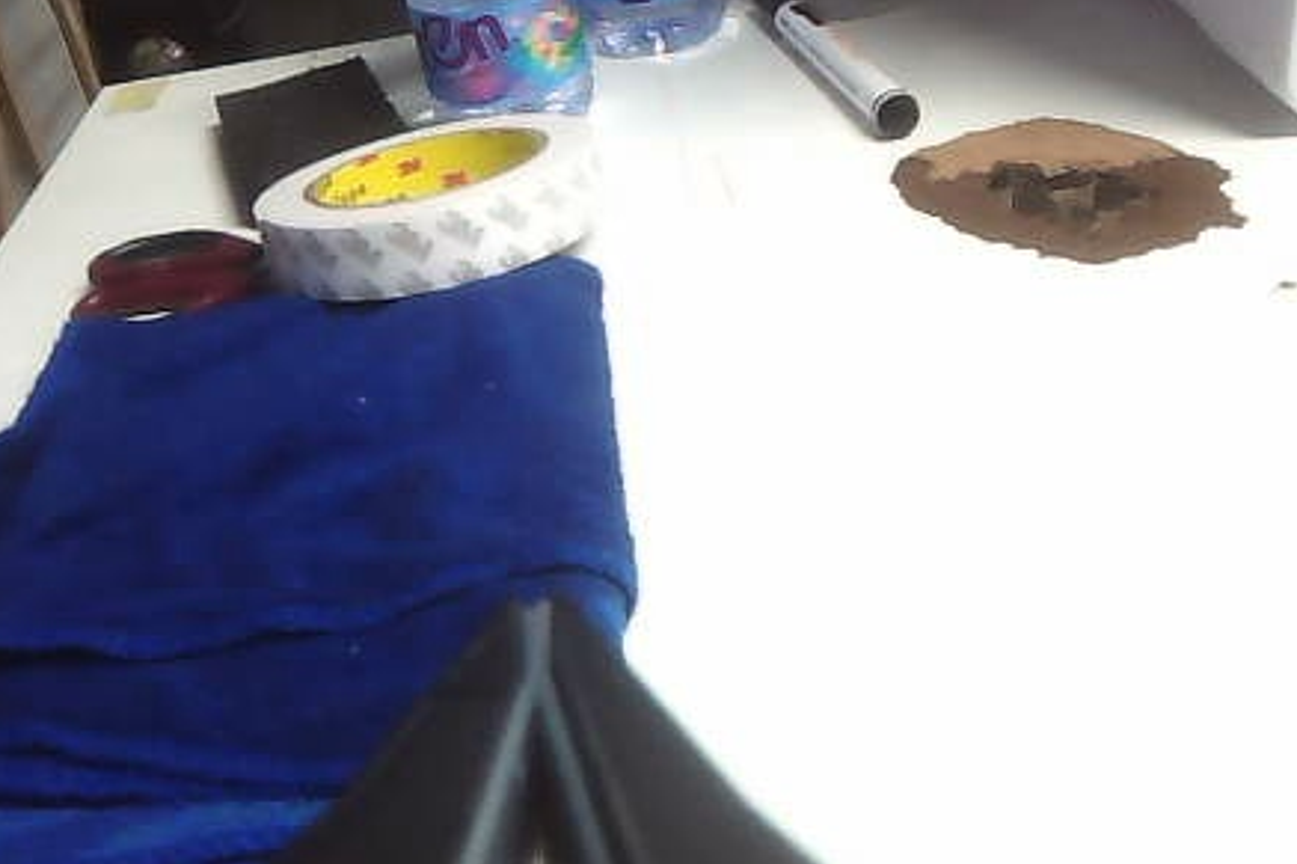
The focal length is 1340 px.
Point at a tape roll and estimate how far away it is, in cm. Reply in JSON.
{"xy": [443, 206], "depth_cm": 41.6}
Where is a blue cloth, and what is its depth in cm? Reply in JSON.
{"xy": [102, 645], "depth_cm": 32.8}
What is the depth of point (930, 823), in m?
0.264
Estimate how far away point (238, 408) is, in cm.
39.3
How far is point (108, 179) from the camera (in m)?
0.591
